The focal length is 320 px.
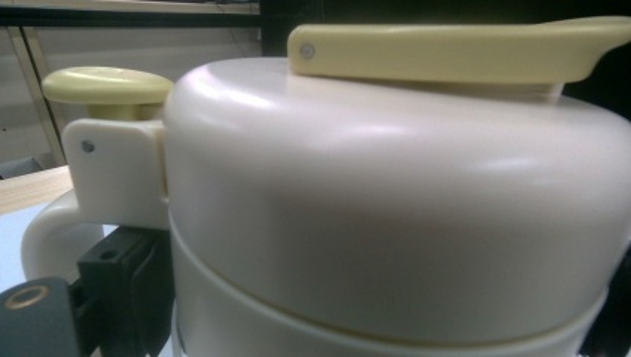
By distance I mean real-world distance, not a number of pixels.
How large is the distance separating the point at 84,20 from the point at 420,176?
1380 mm

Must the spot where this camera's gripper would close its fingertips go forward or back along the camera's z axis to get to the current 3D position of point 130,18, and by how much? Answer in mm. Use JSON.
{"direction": "forward", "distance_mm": 1012}

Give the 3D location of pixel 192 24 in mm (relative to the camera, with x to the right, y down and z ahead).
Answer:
(-477, -598, 1244)

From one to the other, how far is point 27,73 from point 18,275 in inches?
47.01

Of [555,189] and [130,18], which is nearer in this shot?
[555,189]

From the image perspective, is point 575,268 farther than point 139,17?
No

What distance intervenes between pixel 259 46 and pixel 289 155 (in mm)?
1678

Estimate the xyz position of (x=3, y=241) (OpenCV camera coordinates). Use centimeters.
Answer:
(-19.8, 4.0, 20.4)

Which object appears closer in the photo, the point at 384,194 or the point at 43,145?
the point at 384,194

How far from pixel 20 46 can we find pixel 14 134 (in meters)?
0.284

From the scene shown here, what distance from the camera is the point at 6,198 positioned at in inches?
10.82

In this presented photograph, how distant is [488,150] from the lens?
4.1 cm

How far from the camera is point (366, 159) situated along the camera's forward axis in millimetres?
41

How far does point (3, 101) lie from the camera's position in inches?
39.67

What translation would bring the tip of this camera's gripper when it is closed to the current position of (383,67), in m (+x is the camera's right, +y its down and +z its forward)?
(0.002, -0.027, -0.056)

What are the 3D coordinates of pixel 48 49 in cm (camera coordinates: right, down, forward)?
(-86.8, -41.9, 104.0)

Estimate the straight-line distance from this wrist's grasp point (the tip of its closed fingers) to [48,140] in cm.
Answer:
141.3

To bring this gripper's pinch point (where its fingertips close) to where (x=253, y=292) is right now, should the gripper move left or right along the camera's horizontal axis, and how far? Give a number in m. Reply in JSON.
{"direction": "left", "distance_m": 0.019}

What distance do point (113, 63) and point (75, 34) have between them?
13.7 cm

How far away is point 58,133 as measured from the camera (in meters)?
1.153

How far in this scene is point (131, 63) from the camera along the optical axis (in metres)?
1.221

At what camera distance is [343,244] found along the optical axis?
43 millimetres

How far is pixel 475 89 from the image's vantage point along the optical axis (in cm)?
5.5

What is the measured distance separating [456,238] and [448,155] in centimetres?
1.1

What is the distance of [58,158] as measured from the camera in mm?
1186
